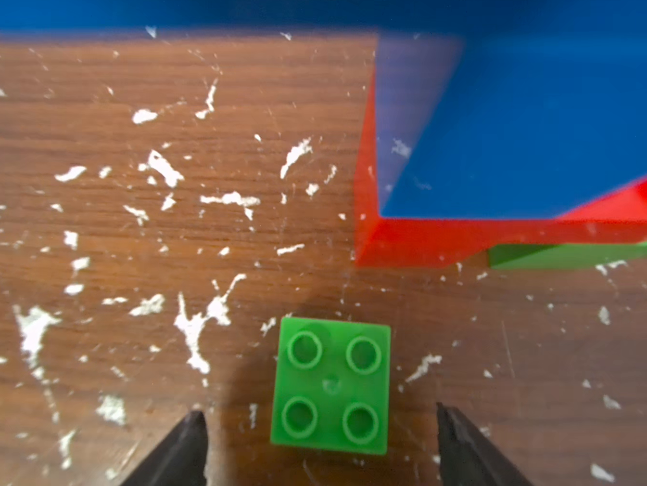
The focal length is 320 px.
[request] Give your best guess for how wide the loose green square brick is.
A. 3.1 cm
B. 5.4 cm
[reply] A
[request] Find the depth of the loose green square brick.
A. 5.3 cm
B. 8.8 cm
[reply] B
